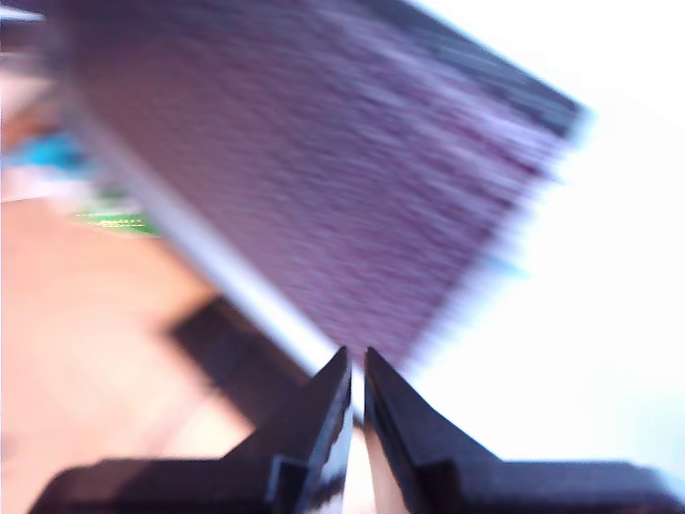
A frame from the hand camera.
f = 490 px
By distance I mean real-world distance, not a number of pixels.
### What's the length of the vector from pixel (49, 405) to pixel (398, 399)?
41.6 cm

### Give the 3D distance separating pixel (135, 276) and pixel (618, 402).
44.8 cm

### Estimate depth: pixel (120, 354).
44.0 cm

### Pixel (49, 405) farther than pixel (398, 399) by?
31.0 cm

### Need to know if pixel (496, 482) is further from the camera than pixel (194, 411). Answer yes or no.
no

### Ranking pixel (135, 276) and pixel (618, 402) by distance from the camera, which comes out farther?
pixel (135, 276)

